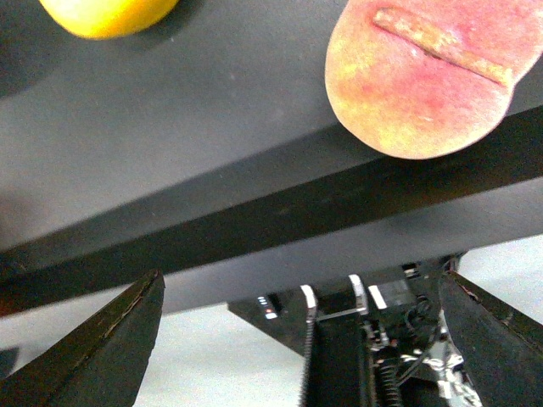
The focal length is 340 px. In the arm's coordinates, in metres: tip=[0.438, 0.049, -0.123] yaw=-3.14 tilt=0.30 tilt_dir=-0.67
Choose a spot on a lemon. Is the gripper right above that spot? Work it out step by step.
Lemon: at (89, 19)
Where the gripper would land: (326, 191)
Gap right in the picture ≈ -0.113 m
Gap up in the picture ≈ 0.084 m
Picture right, in the arm's axes = (cos(yaw), sin(yaw)) = (cos(-3.14), sin(-3.14)) = (-1.000, -0.002)
Picture up, in the arm's axes = (-sin(yaw), cos(yaw)) = (0.002, -1.000)
Move = gap right · picture right + gap up · picture up = -0.113 · (-1.000, -0.002) + 0.084 · (0.002, -1.000) = (0.113, -0.084) m
New position = tip + move = (0.438, 0.049) + (0.113, -0.084) = (0.551, -0.035) m
Distance to move = √(0.113² + (-0.084)²) = 0.141 m
Lined up (within 0.02 m)? 0.141 ≥ 0.02, so no
